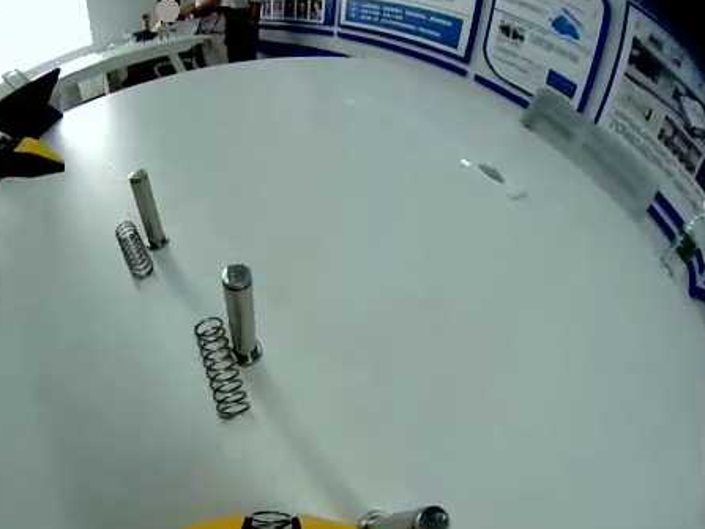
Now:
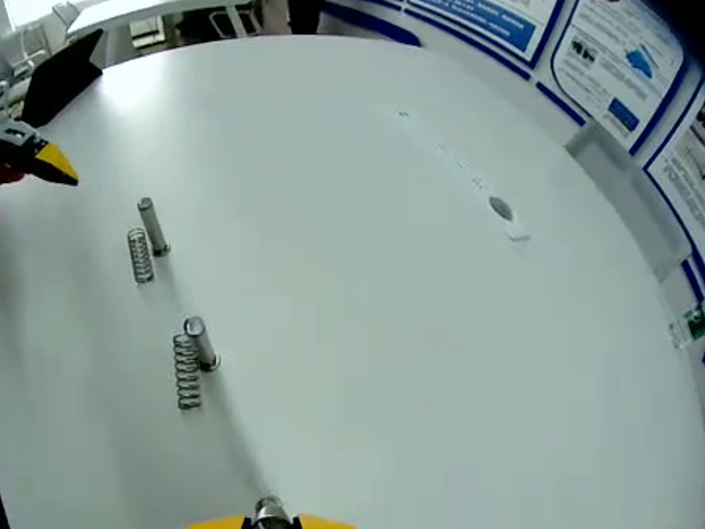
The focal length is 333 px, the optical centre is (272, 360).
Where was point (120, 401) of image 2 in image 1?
[129, 423]
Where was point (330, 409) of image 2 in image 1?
[412, 380]
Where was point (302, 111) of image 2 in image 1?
[276, 114]
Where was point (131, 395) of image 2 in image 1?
[144, 412]
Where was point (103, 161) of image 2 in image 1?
[75, 185]
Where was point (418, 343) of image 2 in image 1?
[474, 295]
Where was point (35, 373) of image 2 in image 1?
[11, 407]
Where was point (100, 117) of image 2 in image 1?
[67, 150]
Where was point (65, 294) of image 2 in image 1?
[44, 309]
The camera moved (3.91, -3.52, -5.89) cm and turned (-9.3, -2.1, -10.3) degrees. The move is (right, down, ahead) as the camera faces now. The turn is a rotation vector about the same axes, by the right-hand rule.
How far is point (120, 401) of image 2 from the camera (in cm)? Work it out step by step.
In image 1: (129, 423)
Lens distortion: too large to triangulate
Depth ≈ 21.4 cm
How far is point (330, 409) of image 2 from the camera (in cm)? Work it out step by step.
In image 1: (412, 380)
Lens distortion: too large to triangulate
Depth ≈ 21.9 cm
